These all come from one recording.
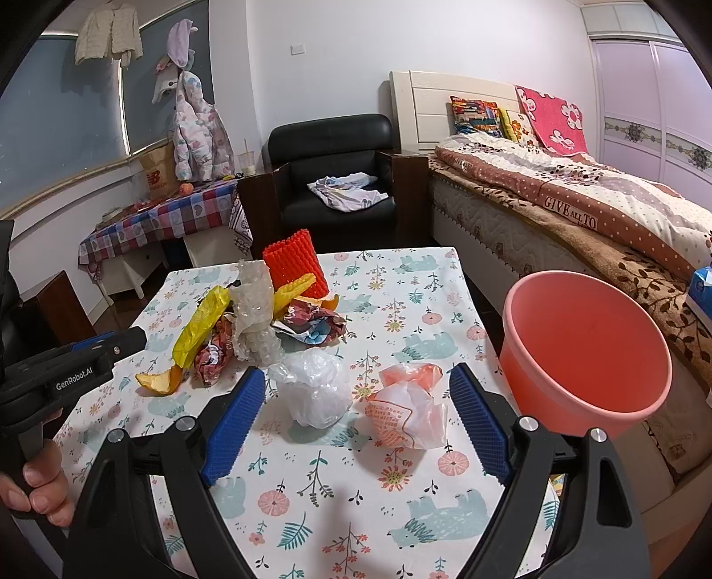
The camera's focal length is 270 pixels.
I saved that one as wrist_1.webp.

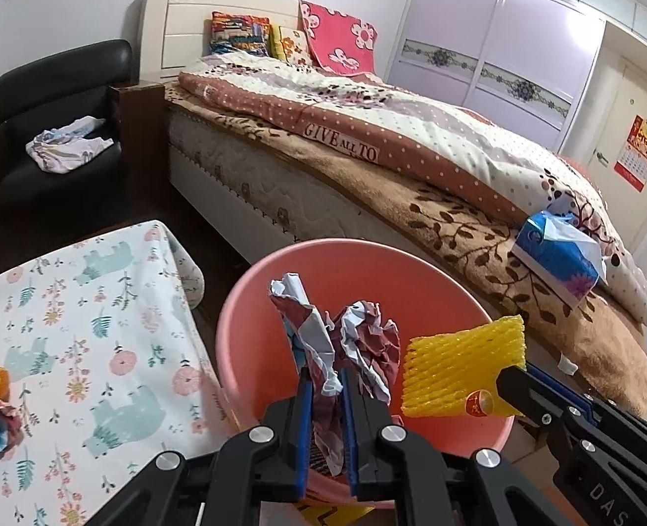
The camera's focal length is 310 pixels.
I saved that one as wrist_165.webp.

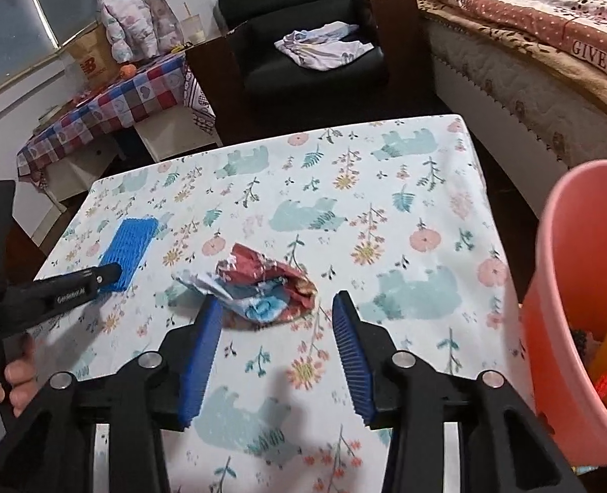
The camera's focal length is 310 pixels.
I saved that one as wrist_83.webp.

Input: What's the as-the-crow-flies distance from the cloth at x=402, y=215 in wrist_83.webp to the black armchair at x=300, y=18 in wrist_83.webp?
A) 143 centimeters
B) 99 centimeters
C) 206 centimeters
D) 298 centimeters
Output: A
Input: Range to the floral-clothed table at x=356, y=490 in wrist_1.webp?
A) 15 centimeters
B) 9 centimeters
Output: A
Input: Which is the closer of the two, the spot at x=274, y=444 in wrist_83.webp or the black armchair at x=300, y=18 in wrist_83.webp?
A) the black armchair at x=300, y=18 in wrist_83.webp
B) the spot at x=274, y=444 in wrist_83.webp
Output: B
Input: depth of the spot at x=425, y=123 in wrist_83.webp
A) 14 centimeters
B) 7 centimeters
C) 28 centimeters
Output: C
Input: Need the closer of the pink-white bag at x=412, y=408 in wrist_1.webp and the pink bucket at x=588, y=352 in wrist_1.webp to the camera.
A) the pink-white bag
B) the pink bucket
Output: A
